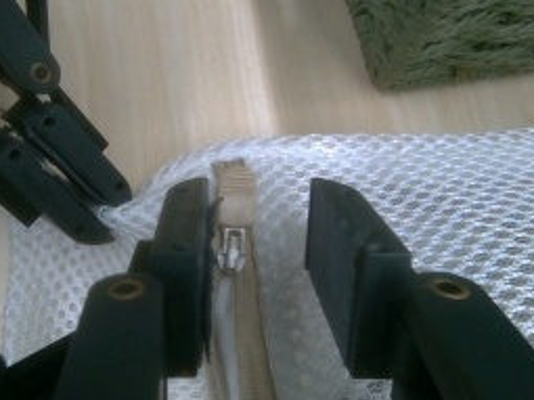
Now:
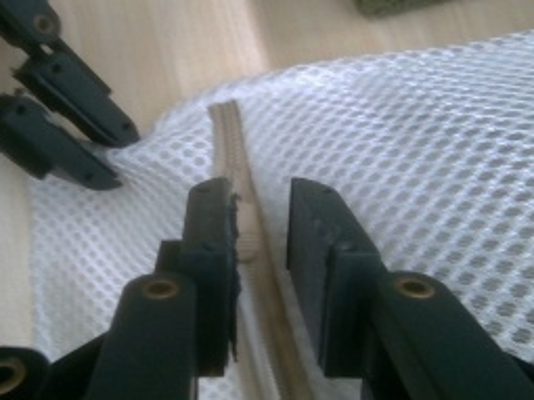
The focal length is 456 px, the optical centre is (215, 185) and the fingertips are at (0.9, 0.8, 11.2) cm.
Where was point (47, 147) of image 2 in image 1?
[37, 196]
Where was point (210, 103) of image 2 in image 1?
[215, 160]
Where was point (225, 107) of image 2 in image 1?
[230, 165]
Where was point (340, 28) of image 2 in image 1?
[353, 98]
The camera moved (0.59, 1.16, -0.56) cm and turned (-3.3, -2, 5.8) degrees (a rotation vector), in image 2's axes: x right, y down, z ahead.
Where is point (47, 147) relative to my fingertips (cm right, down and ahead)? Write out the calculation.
Match in image 1: (37, 196)
Lens distortion: small
With the camera's turn undone = (37, 196) rotated by (3.3, 2, -5.8) degrees = (56, 187)
Disparity in y = 187 - 147 = 40 px
Pixels from centre = 187 - 185 = 2 px
Depth = (focal length * move down - pixels from centre * move ahead) / disparity = (456 * 1.16 - 2 * (-0.56)) / 40 = (528.96 - (-1.12)) / 40 = 530.08 / 40 = 13.3 cm
Right of the camera = (x - centre x) * depth / focal length = (47 - 215) * 13.3 / 456 = -4.9 cm
Down from the camera = (y - centre y) * depth / focal length = (147 - 185) * 13.3 / 456 = -1.1 cm
From the fingertips = (right, down, depth) - fingertips = (-4.9, -1.1, 13.3) - (0.9, 0.8, 11.2) = (-5.8, -1.9, 2.1) cm
Is that point where the fingertips would close? no
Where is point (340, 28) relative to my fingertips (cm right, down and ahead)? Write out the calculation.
Match in image 1: (353, 98)
Lens distortion: small
With the camera's turn undone = (353, 98) rotated by (3.3, 2, -5.8) degrees = (361, 55)
Disparity in y = 55 - 28 = 27 px
Pixels from centre = 55 - 185 = -130 px
Depth = (focal length * move down - pixels from centre * move ahead) / disparity = (456 * 1.16 - (-130) * (-0.56)) / 27 = (528.96 - 72.8) / 27 = 456.16 / 27 = 16.9 cm
Right of the camera = (x - centre x) * depth / focal length = (340 - 215) * 16.9 / 456 = 4.6 cm
Down from the camera = (y - centre y) * depth / focal length = (28 - 185) * 16.9 / 456 = -5.8 cm
From the fingertips = (right, down, depth) - fingertips = (4.6, -5.8, 16.9) - (0.9, 0.8, 11.2) = (3.7, -6.6, 5.7) cm
Is that point where the fingertips would close? no
